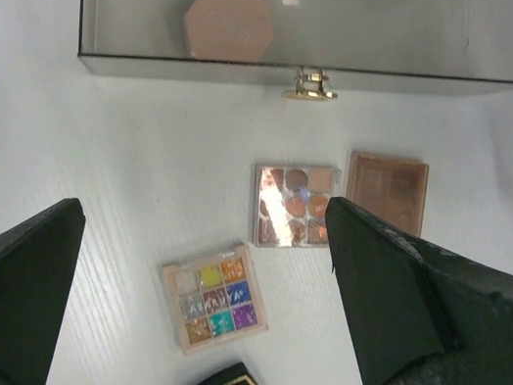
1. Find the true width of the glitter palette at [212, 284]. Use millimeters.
Around 68 mm across.
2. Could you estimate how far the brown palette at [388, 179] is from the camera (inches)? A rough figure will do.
Roughly 14 in from the viewpoint.
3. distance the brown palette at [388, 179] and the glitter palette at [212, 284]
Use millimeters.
Around 170 mm.
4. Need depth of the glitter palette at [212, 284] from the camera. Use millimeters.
Close to 335 mm.
